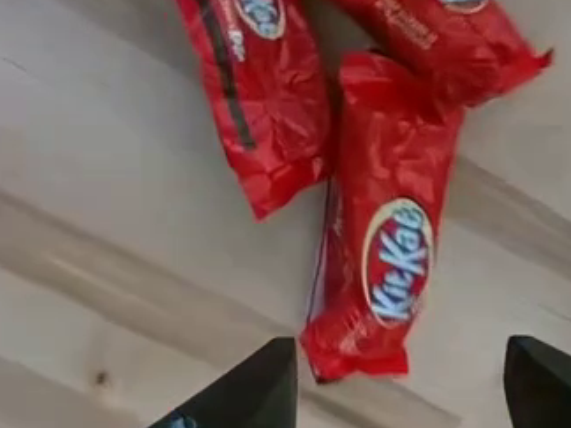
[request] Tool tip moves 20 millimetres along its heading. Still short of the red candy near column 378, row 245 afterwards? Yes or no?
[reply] Yes
